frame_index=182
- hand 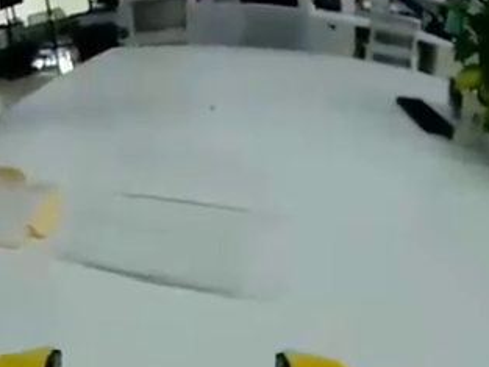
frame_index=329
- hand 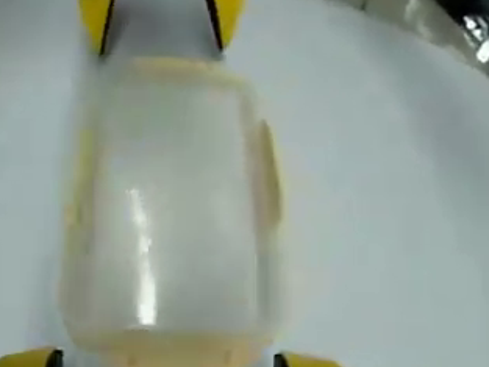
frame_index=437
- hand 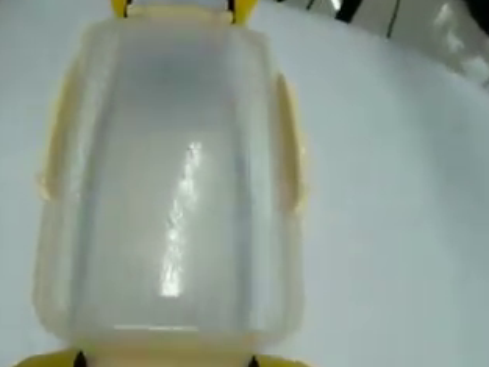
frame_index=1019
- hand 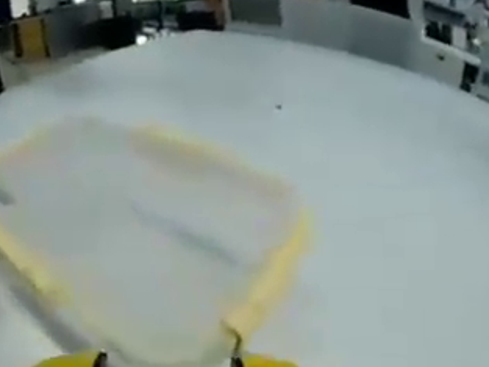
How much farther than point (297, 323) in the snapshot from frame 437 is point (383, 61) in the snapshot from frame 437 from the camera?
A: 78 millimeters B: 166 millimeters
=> B
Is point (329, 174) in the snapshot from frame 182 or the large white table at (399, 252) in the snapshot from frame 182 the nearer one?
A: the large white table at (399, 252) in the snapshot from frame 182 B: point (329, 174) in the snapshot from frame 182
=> A
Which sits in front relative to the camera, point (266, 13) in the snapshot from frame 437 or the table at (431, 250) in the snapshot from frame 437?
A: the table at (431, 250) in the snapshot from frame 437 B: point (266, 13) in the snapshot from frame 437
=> A
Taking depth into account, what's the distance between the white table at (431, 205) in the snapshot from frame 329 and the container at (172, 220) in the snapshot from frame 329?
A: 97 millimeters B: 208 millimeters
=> B
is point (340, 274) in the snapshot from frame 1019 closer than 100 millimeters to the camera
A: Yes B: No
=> B
